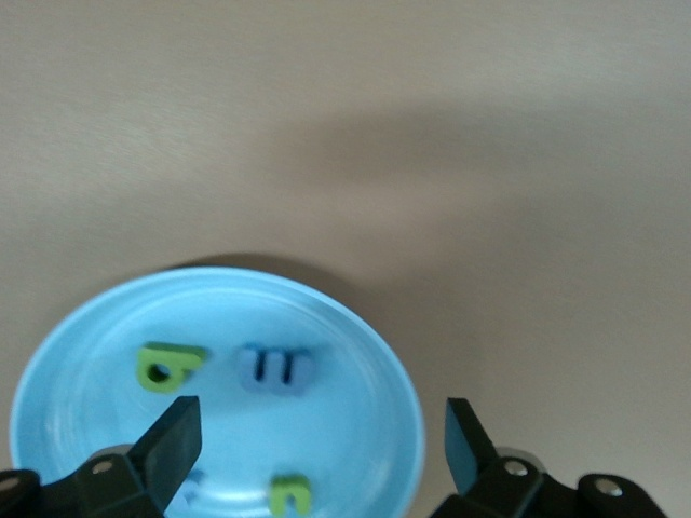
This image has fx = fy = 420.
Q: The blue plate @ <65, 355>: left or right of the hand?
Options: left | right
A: left
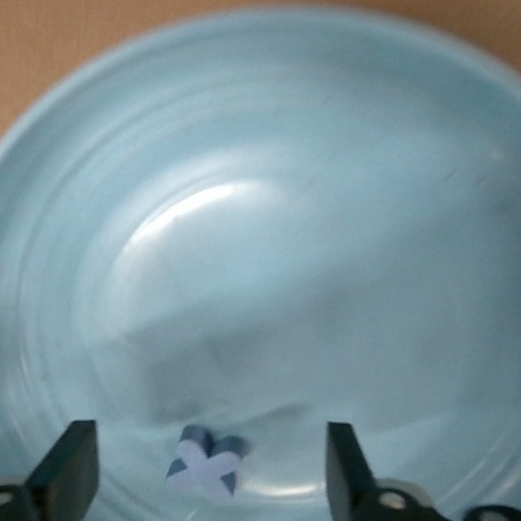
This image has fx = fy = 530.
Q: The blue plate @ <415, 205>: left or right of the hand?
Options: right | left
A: right
